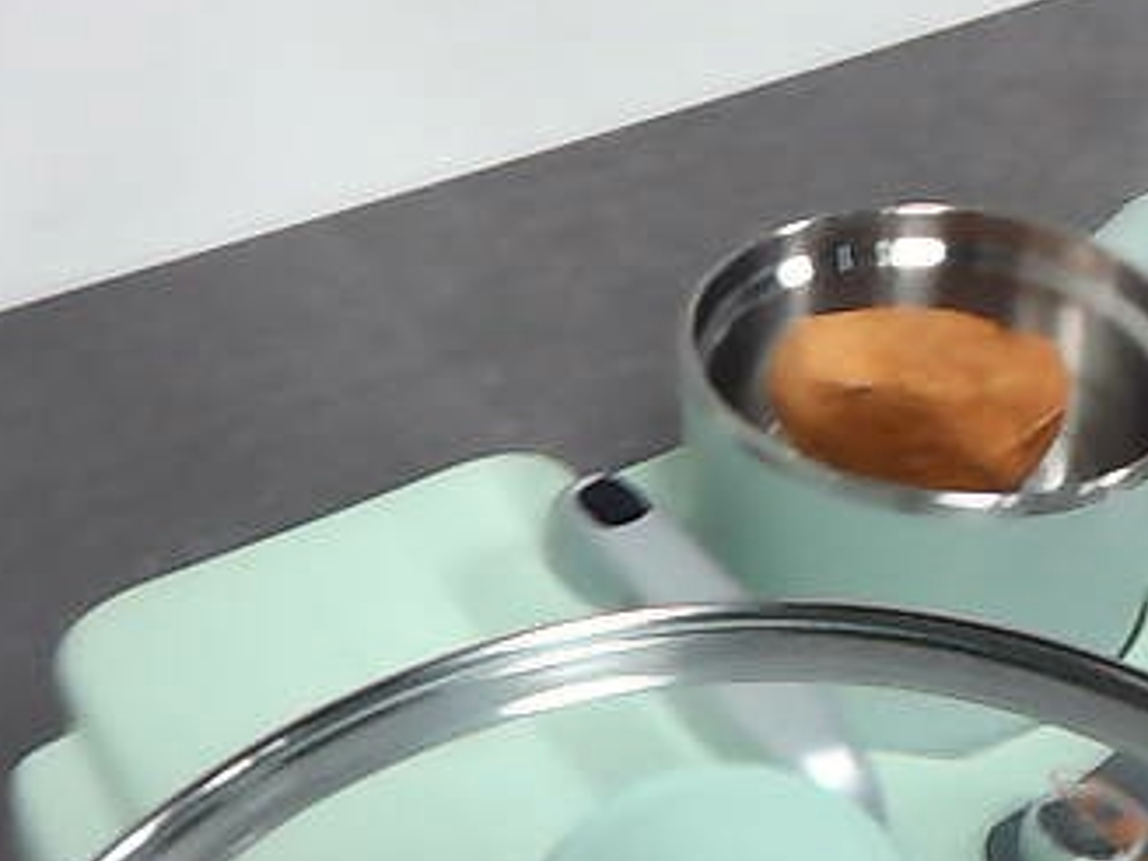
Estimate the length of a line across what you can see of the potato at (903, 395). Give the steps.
Actual size ~ 9.5 cm
Edges: (763, 380), (1069, 414)
Size in pixels = sqrt((1069 - 763)**2 + (414 - 380)**2) = 308 px
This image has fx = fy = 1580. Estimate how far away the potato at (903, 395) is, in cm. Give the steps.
Distance from the camera = focal length * actual size / size in pixels = 1580 * 9.5 / 308 = 48.7 cm
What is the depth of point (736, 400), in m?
0.500
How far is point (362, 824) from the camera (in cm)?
17.6
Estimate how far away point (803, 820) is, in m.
0.108
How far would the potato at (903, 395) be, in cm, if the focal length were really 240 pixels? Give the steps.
Distance from the camera = focal length * actual size / size in pixels = 240 * 9.5 / 308 = 7.4 cm
